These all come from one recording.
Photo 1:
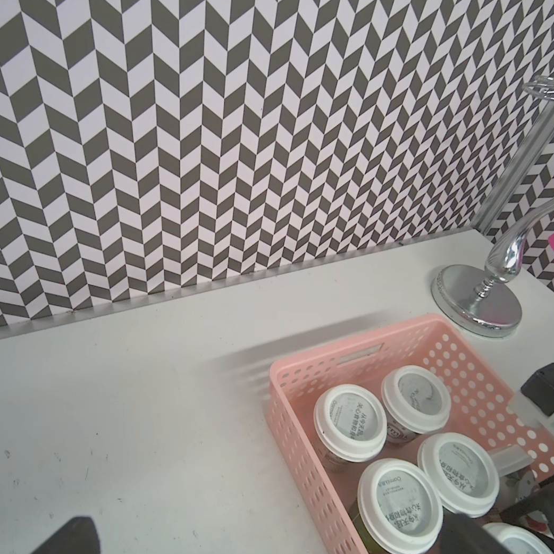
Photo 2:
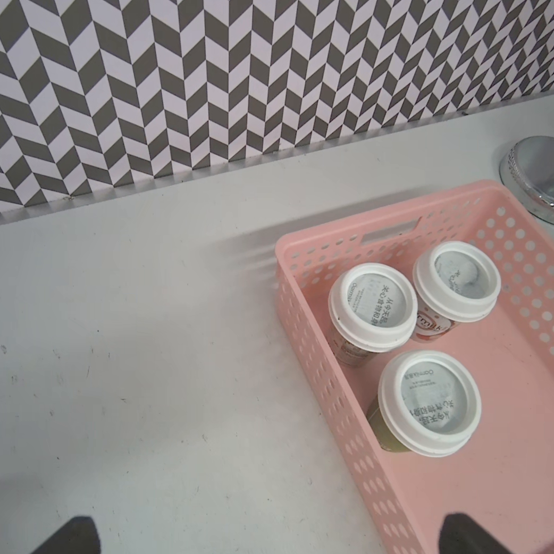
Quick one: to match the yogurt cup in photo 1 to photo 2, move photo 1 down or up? Up.
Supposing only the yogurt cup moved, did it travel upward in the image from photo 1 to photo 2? Yes.
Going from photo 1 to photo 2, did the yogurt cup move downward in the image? No.
